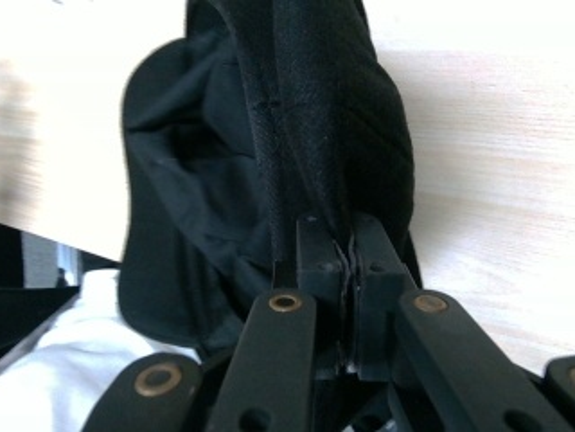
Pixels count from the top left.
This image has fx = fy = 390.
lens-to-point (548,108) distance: 0.197m.
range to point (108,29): 0.338m.
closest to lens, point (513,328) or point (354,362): Point (354,362).
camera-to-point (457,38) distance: 0.212m.
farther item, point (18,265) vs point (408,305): Point (18,265).
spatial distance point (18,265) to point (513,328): 1.548m.
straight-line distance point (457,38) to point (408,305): 0.195m.
